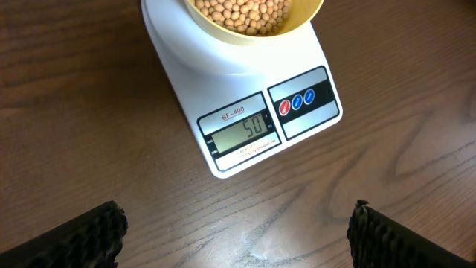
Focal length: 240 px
Question: To aim at the scale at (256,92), where should the TCP go, across and up or down?
Answer: right: 0.016 meters and up: 0.007 meters

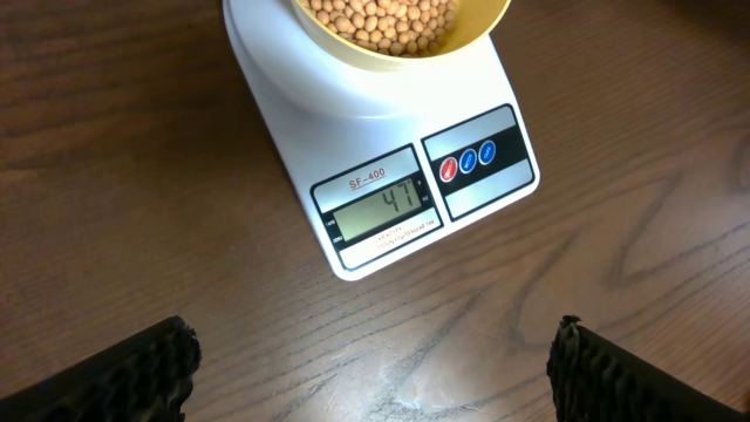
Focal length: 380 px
Question: To aim at the scale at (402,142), where should the TCP go, across and up or down?
Answer: right: 0.015 meters and up: 0.009 meters

